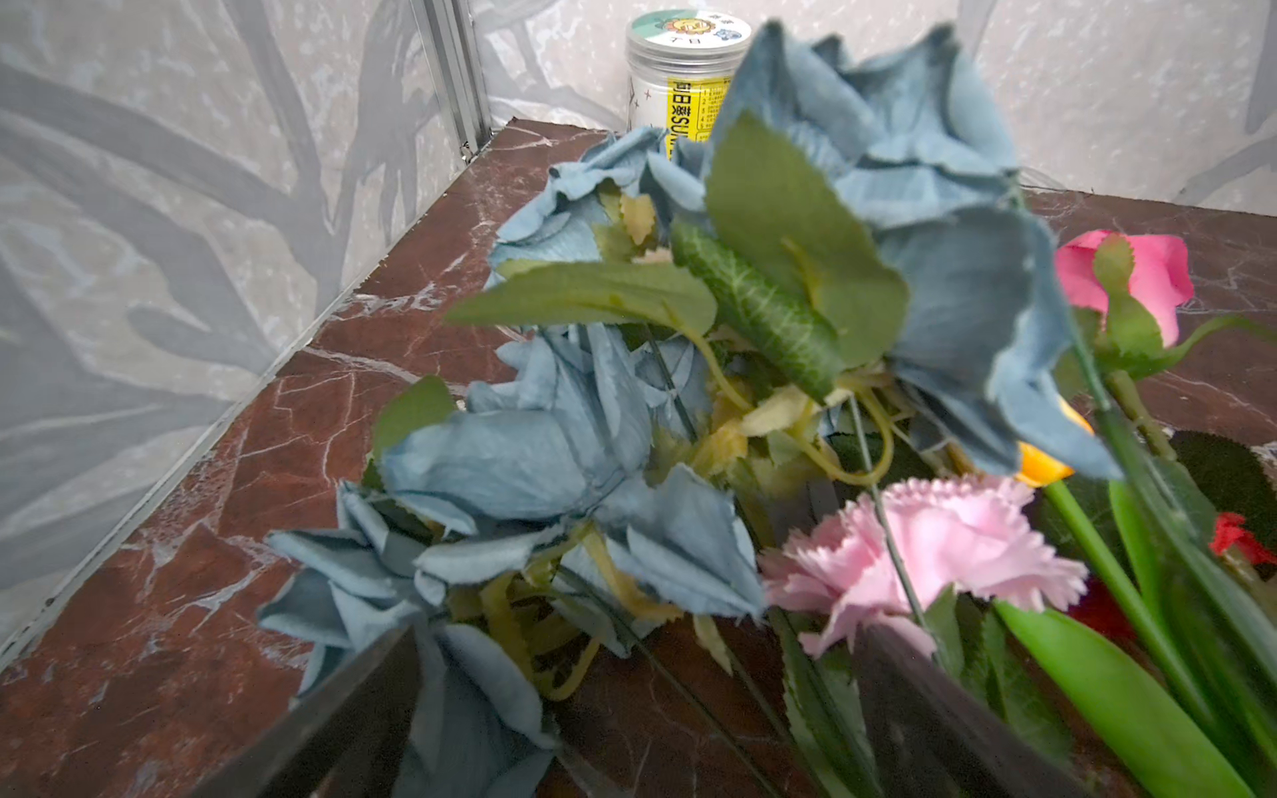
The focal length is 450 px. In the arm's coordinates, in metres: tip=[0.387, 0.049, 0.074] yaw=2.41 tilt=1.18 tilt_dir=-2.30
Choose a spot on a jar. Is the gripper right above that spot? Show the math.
Jar: at (682, 61)
Where the gripper would land: (634, 700)
Offset right in the picture ≈ 0.026 m
Offset up in the picture ≈ 0.288 m
Picture right, in the arm's axes = (cos(yaw), sin(yaw)) = (cos(2.41), sin(2.41)) = (-0.744, 0.668)
Picture up, in the arm's axes = (-sin(yaw), cos(yaw)) = (-0.668, -0.744)
Move = offset right * picture right + offset up * picture up = 0.026 * (-0.744, 0.668) + 0.288 * (-0.668, -0.744) = (-0.212, -0.197) m
New position = tip + move = (0.387, 0.049) + (-0.212, -0.197) = (0.175, -0.148) m
Distance to move = sqrt((-0.212)^2 + (-0.197)^2) = 0.289 m
Lined up (within 0.02 m)? 0.289 >= 0.02, so no
